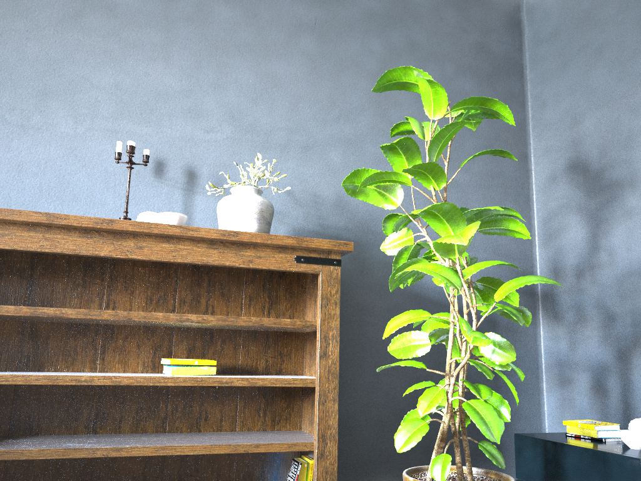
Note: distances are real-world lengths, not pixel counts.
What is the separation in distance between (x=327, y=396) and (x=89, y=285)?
110 cm

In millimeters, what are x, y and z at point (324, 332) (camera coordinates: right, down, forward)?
(16, 337, 2241)

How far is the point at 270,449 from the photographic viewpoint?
212 cm

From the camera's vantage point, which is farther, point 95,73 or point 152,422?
point 95,73

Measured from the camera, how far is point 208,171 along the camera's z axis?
264cm

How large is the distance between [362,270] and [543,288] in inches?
42.7

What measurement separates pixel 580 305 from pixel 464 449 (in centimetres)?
130

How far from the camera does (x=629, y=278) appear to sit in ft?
8.47

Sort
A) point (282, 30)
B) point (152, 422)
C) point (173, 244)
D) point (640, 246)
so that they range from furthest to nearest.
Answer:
point (282, 30)
point (640, 246)
point (152, 422)
point (173, 244)

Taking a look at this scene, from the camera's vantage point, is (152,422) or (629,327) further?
(629,327)

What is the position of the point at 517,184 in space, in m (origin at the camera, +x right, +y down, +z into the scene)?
(1.15, -0.38, 3.23)

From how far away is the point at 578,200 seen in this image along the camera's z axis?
2919 mm

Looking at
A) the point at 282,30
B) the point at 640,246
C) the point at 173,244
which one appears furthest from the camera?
the point at 282,30

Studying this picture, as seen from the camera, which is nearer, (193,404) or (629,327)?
(193,404)

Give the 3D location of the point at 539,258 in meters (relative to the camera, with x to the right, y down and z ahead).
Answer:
(1.25, 0.05, 3.16)

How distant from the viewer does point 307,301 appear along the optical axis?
2615 mm

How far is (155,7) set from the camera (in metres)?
2.70

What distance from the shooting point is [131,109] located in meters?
2.57

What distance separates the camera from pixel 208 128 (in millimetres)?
2677

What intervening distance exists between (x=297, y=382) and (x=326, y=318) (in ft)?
0.91

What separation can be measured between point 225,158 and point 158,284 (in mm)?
690

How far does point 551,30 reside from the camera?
3231 millimetres

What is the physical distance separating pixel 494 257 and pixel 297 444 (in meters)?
1.58
